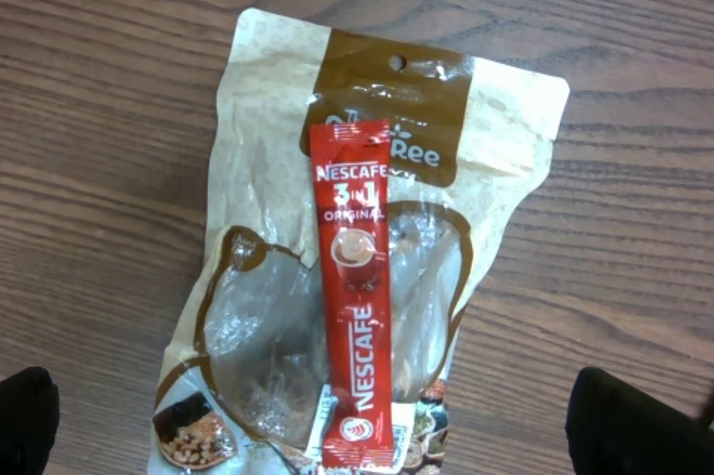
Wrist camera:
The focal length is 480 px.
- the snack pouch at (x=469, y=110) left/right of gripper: Right.
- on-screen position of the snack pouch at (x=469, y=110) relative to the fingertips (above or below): Above.
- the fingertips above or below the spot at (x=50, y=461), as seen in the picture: Above.
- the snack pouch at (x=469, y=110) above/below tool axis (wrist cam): 2.3 centimetres up.
